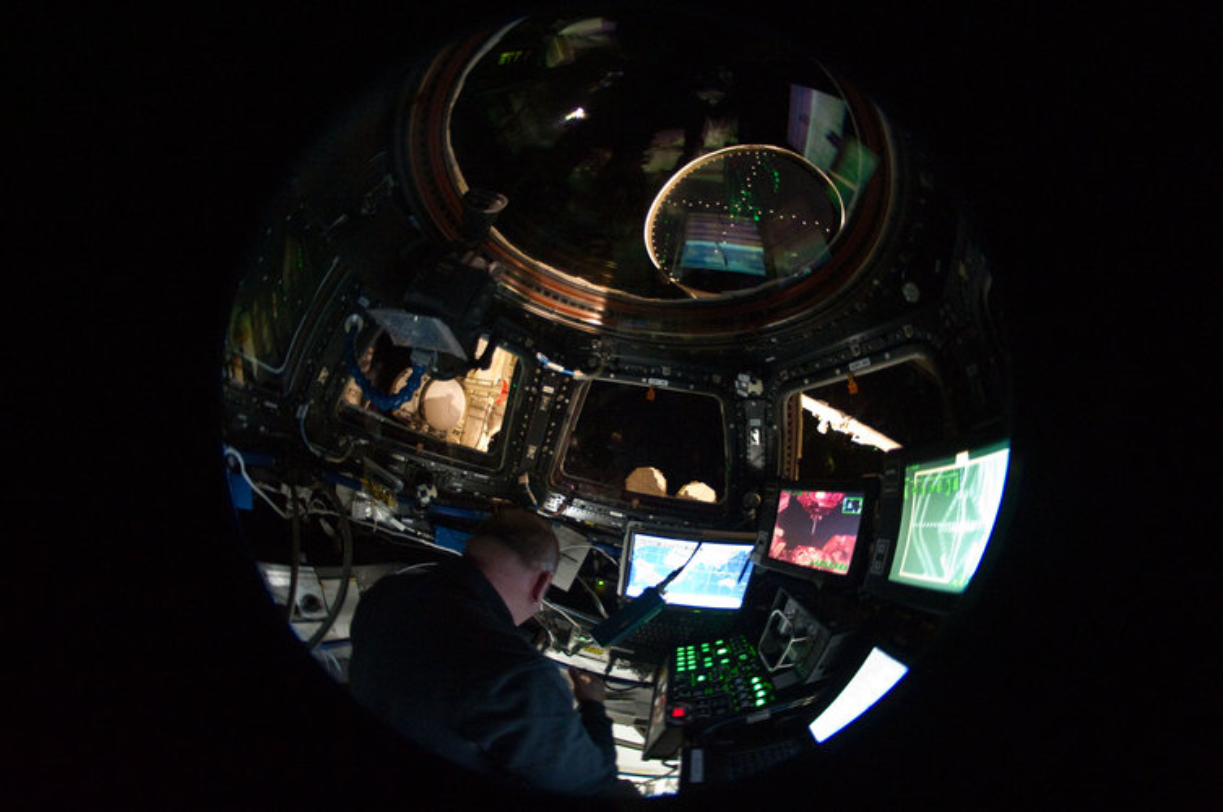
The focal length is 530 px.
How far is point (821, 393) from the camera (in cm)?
130.2
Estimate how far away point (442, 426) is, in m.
1.401
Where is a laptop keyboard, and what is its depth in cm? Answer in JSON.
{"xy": [673, 632], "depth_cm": 134.5}
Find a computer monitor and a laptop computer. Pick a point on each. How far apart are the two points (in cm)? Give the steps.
Computer monitor: pixel (939, 523), depth ≈ 93.1 cm
Laptop computer: pixel (687, 588), depth ≈ 130.7 cm
Gap across the image ≈ 45.9 cm
Depth gap = 130.7 − 93.1 = 37.6 cm
Straight-line distance = √(gap across the image² + depth gap²) = √(45.9² + 37.6²) = 59.3 cm
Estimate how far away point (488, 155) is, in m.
1.199
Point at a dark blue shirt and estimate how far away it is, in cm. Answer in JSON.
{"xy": [473, 682], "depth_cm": 84.3}
